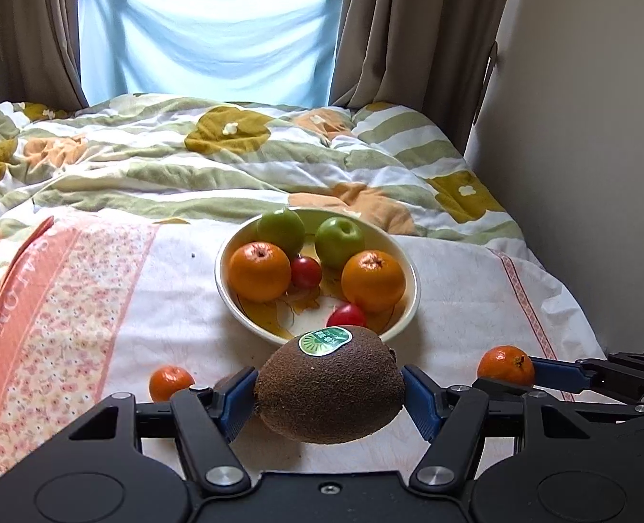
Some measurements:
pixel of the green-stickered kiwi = 330,386
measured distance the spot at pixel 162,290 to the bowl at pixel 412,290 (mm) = 253
